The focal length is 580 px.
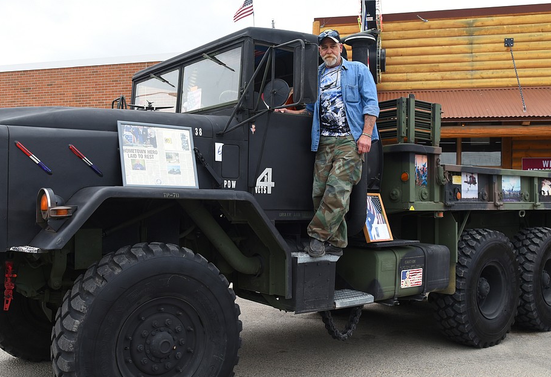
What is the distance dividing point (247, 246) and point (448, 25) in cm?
929

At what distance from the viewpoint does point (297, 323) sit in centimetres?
700

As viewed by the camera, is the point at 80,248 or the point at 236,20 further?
the point at 236,20

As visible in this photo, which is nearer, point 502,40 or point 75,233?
point 75,233

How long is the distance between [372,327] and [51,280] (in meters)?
4.17

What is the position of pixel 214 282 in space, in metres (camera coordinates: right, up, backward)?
(-0.39, -0.60, -3.70)

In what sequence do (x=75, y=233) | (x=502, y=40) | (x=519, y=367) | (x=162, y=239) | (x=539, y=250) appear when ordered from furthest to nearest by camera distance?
(x=502, y=40) > (x=539, y=250) > (x=519, y=367) > (x=162, y=239) > (x=75, y=233)

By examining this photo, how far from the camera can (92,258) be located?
148 inches

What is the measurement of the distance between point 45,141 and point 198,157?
1.03 m

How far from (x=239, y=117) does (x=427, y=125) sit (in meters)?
2.27

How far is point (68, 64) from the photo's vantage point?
16.3 m

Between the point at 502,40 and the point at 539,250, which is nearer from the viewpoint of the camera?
the point at 539,250

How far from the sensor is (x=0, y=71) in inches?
669

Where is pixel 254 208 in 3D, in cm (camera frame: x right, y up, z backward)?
(-14, -14, -392)

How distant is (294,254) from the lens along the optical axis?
4.31m

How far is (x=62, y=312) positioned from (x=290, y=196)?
195 cm

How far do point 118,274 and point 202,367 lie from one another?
0.83 metres

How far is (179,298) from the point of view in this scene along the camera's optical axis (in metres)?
3.57

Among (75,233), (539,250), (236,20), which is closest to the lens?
(75,233)

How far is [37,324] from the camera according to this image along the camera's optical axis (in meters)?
4.89

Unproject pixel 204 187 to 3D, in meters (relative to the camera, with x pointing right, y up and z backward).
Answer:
(-0.50, 0.01, -4.06)

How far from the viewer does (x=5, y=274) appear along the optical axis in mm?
3544

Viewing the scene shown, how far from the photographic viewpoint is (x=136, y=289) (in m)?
3.39
